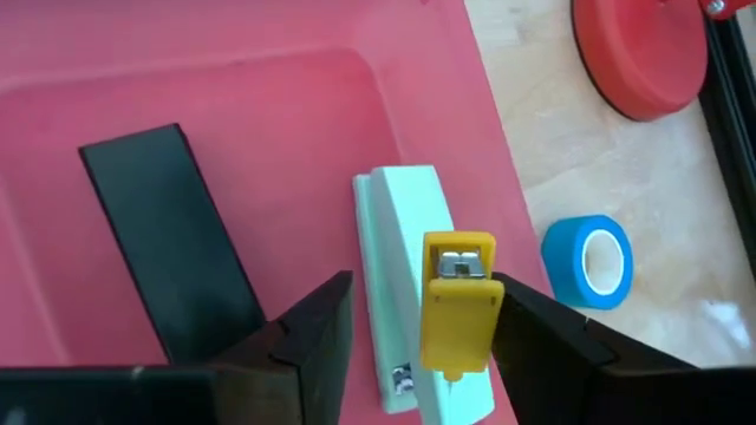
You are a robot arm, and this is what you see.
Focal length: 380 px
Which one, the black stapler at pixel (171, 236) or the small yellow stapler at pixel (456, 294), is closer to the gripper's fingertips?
small yellow stapler

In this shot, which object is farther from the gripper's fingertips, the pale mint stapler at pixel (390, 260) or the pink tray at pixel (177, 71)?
pink tray

